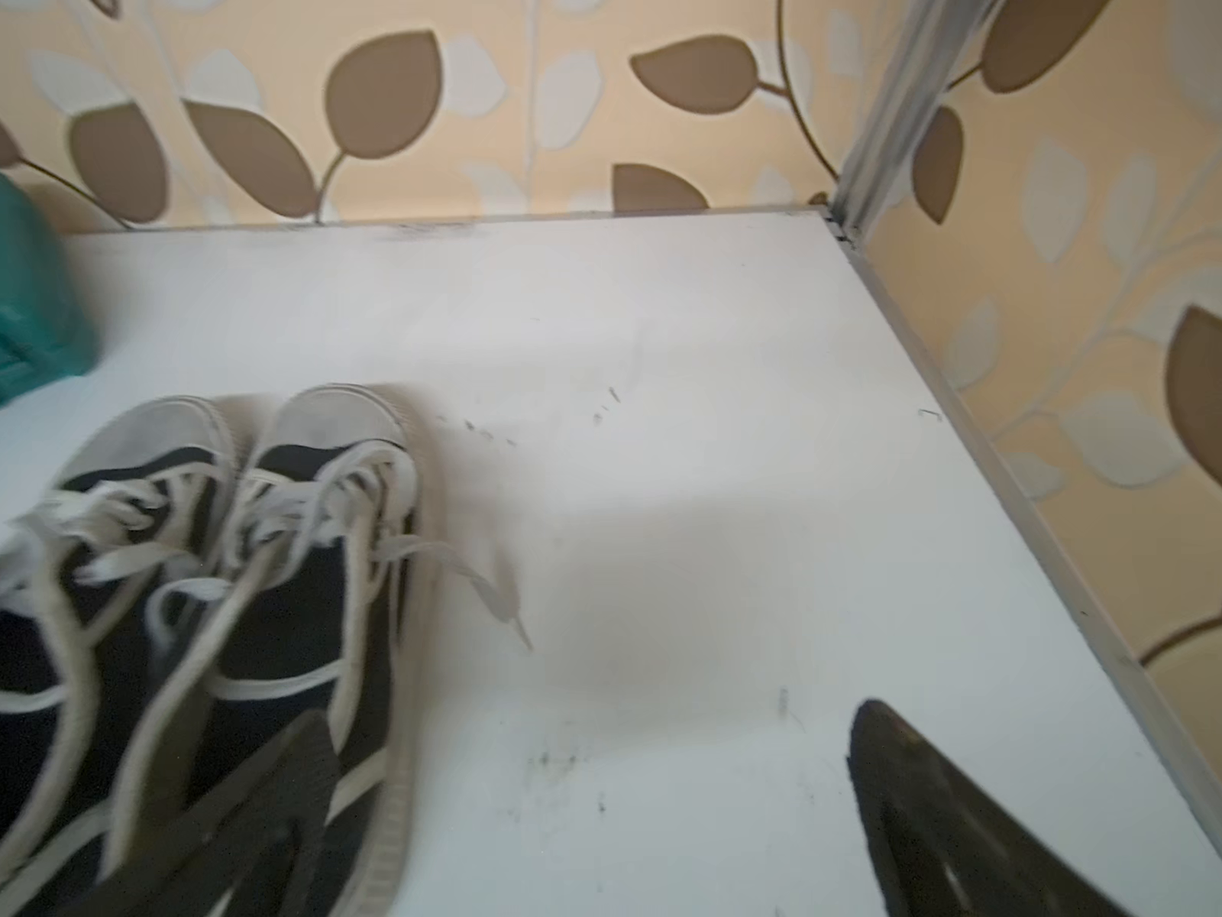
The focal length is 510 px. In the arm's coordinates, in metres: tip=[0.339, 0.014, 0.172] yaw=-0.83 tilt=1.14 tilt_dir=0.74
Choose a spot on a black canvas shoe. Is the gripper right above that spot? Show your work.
Black canvas shoe: at (53, 695)
Going straight down, the gripper lands at: (573, 828)
Offset right in the picture ≈ -0.192 m
Offset up in the picture ≈ 0.029 m
Picture right, in the arm's axes = (cos(yaw), sin(yaw)) = (cos(-0.83), sin(-0.83)) = (0.675, -0.738)
Picture up, in the arm's axes = (-sin(yaw), cos(yaw)) = (0.738, 0.675)
Move = offset right * picture right + offset up * picture up = -0.192 * (0.675, -0.738) + 0.029 * (0.738, 0.675) = (-0.108, 0.161) m
New position = tip + move = (0.339, 0.014) + (-0.108, 0.161) = (0.231, 0.175) m
Distance to move = sqrt((-0.108)^2 + 0.161^2) = 0.194 m
Lined up (within 0.02 m)? 0.194 >= 0.02, so no
